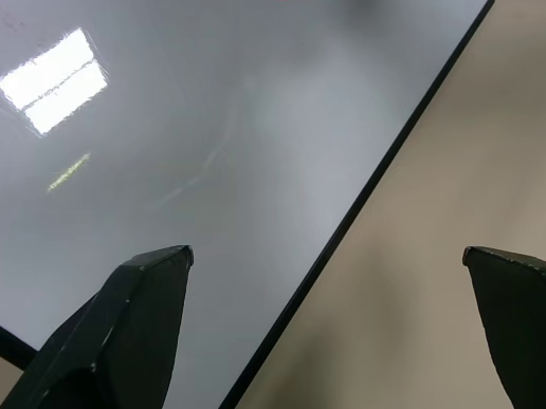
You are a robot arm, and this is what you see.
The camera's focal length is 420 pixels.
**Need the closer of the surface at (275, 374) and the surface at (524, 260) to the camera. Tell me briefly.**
The surface at (524, 260).

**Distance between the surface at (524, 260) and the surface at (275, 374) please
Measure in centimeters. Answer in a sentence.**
They're about 9.4 cm apart.

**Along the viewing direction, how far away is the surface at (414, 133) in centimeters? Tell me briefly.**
Approximately 20.0 cm.

